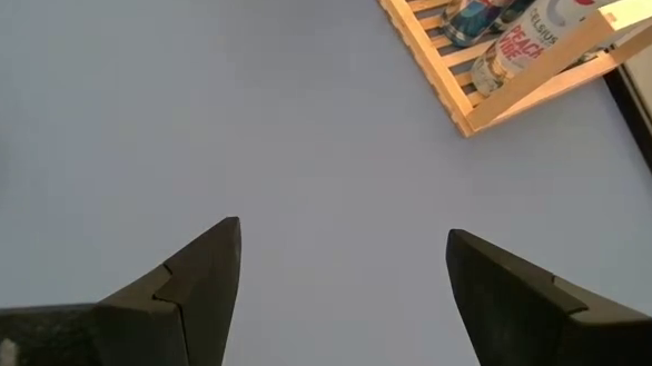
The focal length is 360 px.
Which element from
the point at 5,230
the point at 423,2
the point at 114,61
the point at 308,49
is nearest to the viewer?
the point at 5,230

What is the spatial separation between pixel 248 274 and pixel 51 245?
0.483 ft

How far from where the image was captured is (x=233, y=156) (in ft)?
1.057

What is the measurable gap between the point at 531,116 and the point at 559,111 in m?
0.045

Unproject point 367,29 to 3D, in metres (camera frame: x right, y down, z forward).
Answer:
(0.047, -0.173, 0.410)

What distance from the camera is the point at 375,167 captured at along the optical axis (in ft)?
1.163

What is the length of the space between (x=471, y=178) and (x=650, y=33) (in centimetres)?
27.6

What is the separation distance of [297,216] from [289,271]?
4.8 cm

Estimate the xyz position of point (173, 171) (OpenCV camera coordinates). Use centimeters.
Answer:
(-12.9, -0.9, 30.4)

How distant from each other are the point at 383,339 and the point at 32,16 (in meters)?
0.419

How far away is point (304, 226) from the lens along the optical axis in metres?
0.318

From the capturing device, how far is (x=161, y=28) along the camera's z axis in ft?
1.136

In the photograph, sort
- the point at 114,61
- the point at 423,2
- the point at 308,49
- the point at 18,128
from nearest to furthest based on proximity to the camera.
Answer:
the point at 18,128 < the point at 114,61 < the point at 308,49 < the point at 423,2

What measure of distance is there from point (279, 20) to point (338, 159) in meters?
0.166

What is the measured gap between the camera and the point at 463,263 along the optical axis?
0.102 m

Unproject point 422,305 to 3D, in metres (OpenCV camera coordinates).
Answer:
(0.084, 0.108, 0.320)

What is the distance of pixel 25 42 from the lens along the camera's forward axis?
0.309m

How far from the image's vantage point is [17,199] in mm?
268

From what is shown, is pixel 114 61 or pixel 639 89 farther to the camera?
pixel 639 89

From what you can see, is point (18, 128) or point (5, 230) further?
point (18, 128)

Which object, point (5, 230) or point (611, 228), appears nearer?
point (5, 230)

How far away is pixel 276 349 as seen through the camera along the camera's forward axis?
0.280 meters

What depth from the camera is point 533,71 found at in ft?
0.983
